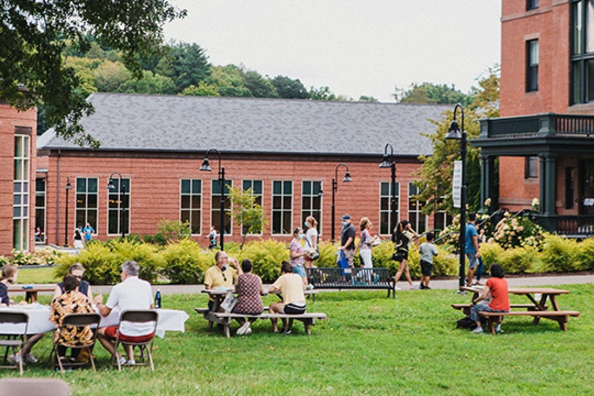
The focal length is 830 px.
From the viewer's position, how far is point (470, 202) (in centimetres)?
4250

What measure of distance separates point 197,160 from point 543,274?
29632 millimetres

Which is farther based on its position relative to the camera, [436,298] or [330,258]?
[330,258]

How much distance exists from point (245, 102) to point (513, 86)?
74.6 feet

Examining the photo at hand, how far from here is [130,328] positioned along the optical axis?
12055 millimetres

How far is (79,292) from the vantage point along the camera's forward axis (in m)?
12.6

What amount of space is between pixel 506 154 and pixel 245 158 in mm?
21662

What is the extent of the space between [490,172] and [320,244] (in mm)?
14045

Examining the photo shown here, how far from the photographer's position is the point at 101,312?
40.2ft

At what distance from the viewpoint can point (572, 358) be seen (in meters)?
13.0

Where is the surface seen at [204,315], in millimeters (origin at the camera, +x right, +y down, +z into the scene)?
(-1781, 2250, 16000)

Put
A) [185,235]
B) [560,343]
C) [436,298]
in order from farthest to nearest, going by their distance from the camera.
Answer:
[185,235], [436,298], [560,343]

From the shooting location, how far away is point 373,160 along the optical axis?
54.8m

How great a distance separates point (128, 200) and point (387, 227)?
1695 centimetres

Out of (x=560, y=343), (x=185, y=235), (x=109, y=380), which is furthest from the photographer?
(x=185, y=235)

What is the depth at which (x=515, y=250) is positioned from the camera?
2752 centimetres

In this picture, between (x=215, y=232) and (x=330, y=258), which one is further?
(x=215, y=232)

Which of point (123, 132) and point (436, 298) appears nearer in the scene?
point (436, 298)

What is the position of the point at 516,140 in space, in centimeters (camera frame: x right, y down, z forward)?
(902, -235, 3419)

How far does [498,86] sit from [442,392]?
45.3m

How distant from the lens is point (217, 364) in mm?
12312

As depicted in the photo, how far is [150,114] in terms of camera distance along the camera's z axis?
5547 centimetres

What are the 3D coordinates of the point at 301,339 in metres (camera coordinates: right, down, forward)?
(0.08, 2.48, 14.62)
